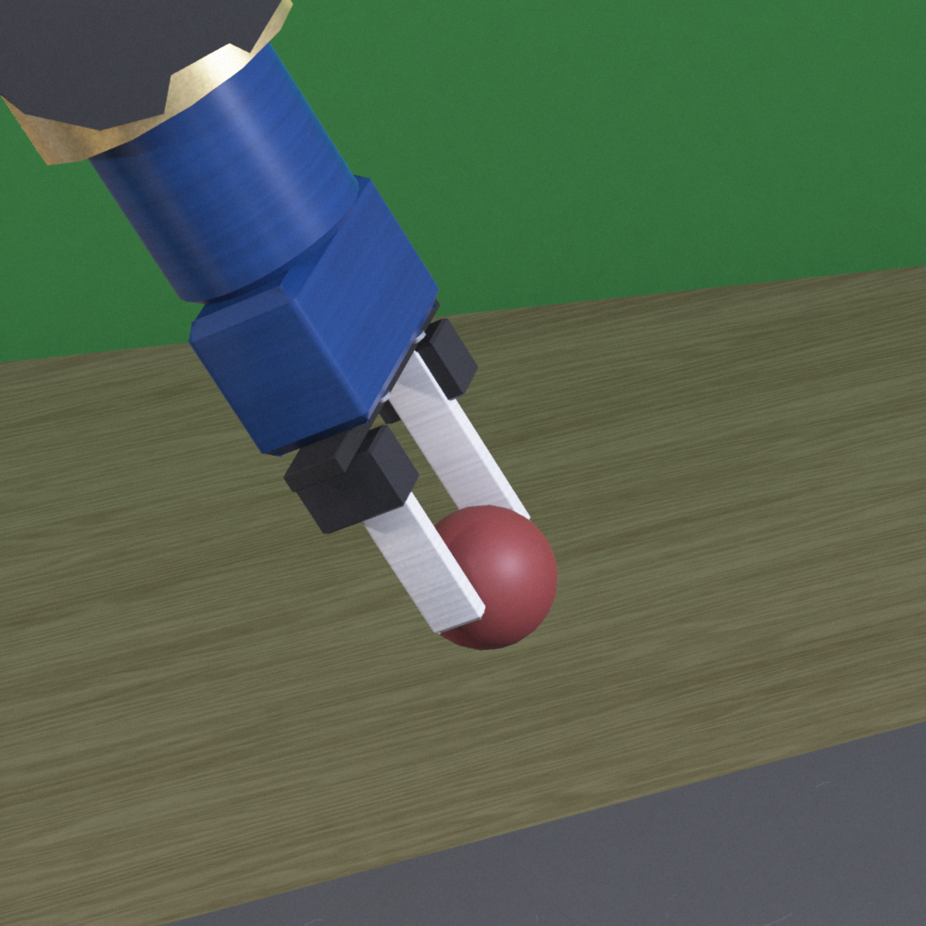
<question>Which one is closer up, the surface at x=318, y=87 or the ball at pixel x=500, y=573?</question>
<answer>The ball at pixel x=500, y=573, it seems.</answer>
<question>As seen in the photo, which lies farther from the camera: the surface at x=458, y=457 or the surface at x=714, y=130?</question>
<answer>The surface at x=714, y=130 is farther.</answer>
<question>So how far away from us is the surface at x=652, y=65 in this picture?</question>
<answer>3.85 m, roughly.</answer>
<question>I need the actual distance from the surface at x=318, y=87 to the ball at pixel x=500, y=573, not the on-screen one.</question>
<answer>Around 2.57 m.</answer>
<question>I'd like to know the distance between the surface at x=568, y=313 and the surface at x=458, y=457.</question>
<answer>They're about 2.66 m apart.</answer>
